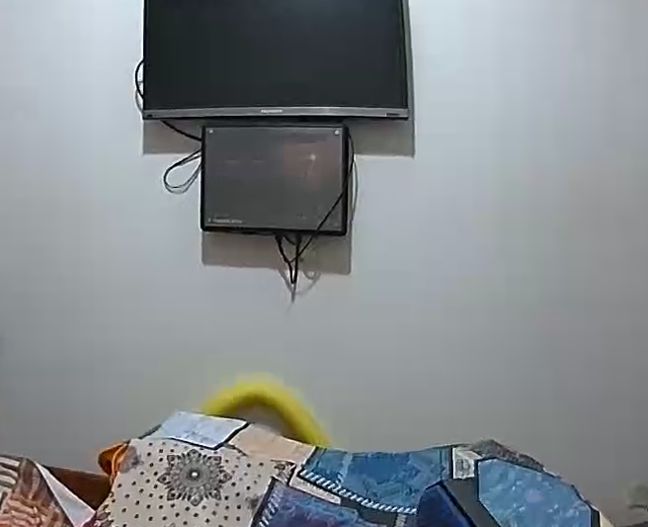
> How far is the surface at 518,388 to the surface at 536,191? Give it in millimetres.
541mm.
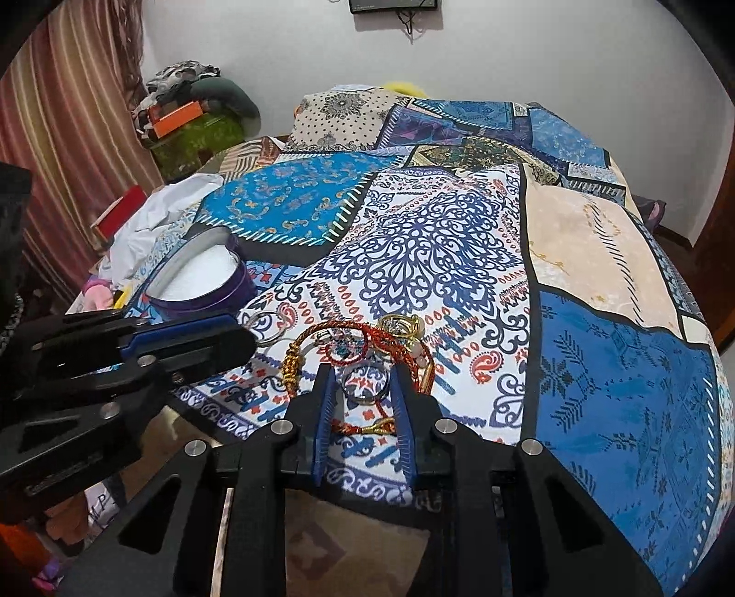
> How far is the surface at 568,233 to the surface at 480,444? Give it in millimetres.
222mm.
